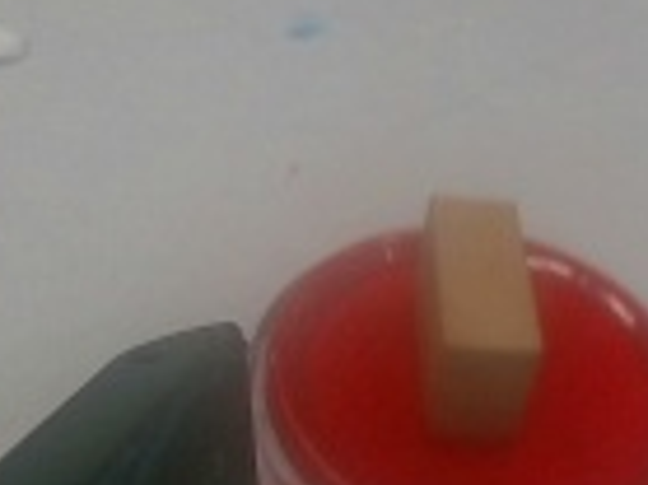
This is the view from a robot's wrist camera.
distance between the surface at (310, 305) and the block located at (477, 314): 4.1 centimeters
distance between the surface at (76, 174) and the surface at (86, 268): 2.8 centimeters
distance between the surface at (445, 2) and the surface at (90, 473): 25.0 centimeters
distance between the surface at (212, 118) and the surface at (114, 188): 3.3 centimeters
